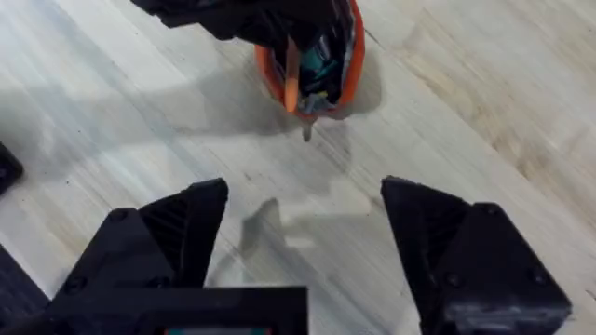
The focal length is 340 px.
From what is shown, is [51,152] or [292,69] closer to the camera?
[292,69]

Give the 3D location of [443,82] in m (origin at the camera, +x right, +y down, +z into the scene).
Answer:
(0.157, -0.089, 0.378)

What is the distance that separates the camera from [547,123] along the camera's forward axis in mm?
371

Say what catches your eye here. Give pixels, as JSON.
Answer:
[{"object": "pen", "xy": [291, 79]}]

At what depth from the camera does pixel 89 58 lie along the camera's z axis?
386 millimetres

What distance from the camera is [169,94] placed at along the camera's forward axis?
381mm

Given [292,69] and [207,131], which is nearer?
[292,69]

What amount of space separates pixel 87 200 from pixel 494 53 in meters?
0.477

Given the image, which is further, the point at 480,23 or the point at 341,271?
the point at 480,23

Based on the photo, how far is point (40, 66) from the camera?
38.6cm

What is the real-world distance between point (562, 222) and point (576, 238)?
2.2cm

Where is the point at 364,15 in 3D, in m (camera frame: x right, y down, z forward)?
(0.071, -0.167, 0.387)

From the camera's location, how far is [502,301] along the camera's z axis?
98 millimetres

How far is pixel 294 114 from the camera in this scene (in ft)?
1.213

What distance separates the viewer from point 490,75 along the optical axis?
1.239 ft

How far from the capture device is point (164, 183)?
1.214ft

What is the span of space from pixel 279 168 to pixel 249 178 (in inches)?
1.37

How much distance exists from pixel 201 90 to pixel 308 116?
123 mm
